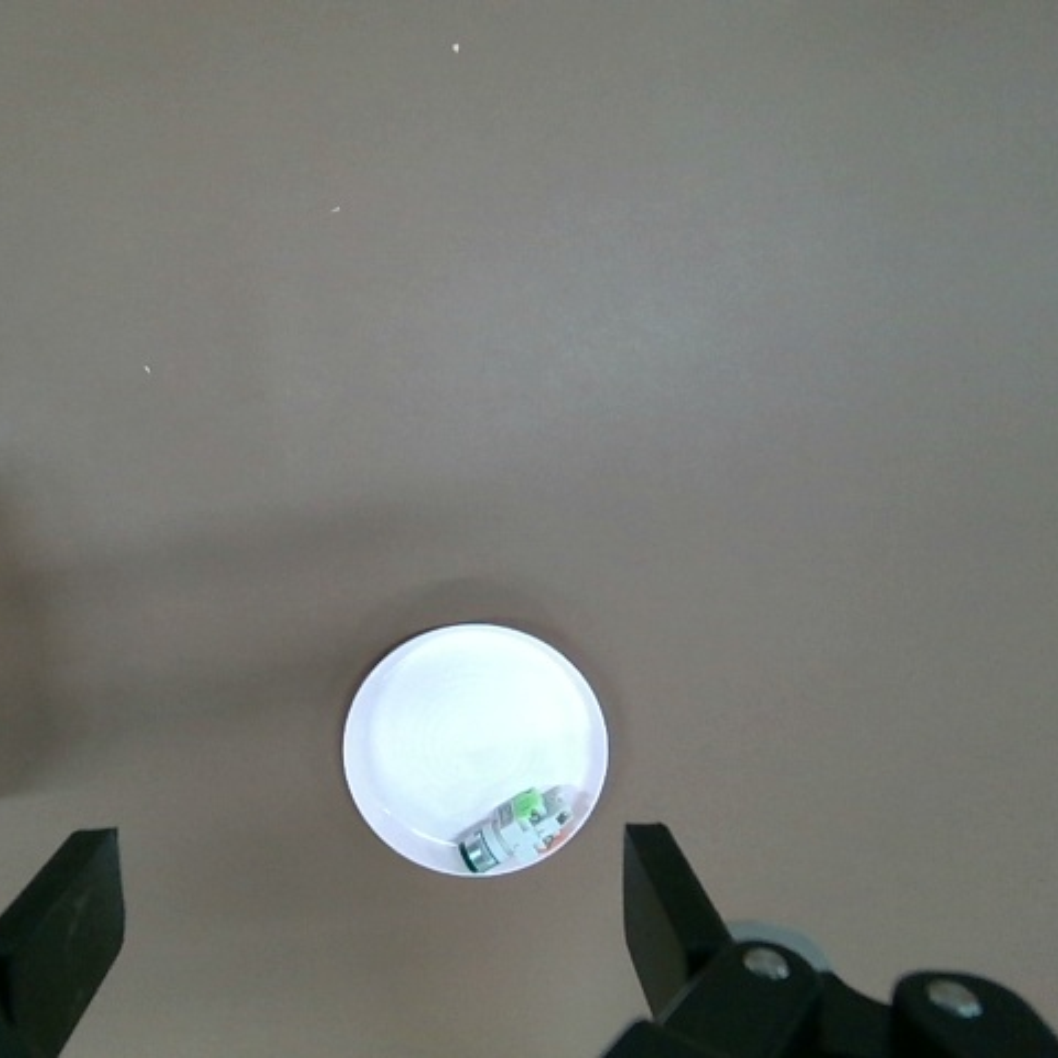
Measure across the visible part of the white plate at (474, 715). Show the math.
Real span ~ 18.3 cm
Edges: (353, 797), (591, 693)
Apparent span = sqrt((591 - 353)**2 + (797 - 693)**2) = 260 px
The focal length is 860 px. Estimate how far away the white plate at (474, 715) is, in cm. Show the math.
Distance = focal length * real span / apparent span = 860 * 18.3 / 260 = 60.5 cm
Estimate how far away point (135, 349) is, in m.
0.58
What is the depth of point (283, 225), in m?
0.57
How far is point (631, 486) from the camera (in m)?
0.58
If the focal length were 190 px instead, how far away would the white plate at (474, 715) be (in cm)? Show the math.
Distance = focal length * real span / apparent span = 190 * 18.3 / 260 = 13.4 cm
